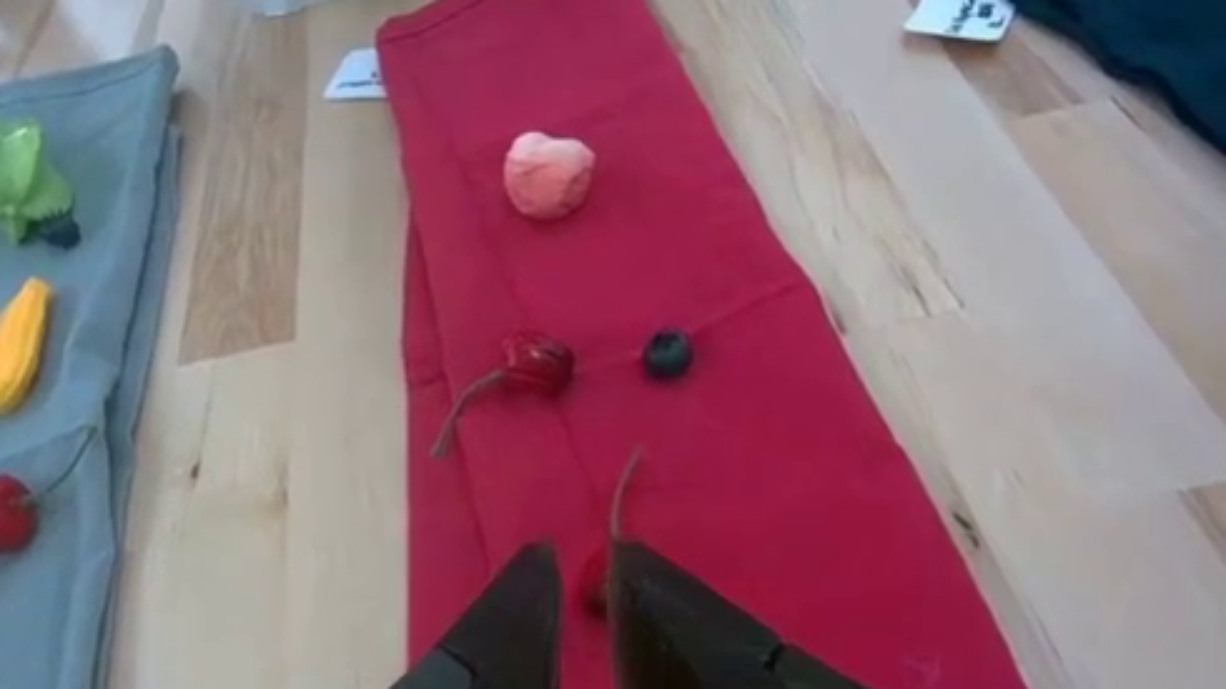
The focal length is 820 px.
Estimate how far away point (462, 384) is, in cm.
25.8
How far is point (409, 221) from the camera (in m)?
0.310
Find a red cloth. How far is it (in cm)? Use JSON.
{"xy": [778, 499], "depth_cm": 21.7}
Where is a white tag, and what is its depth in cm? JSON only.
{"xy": [966, 13], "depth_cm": 32.1}
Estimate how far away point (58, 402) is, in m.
0.284
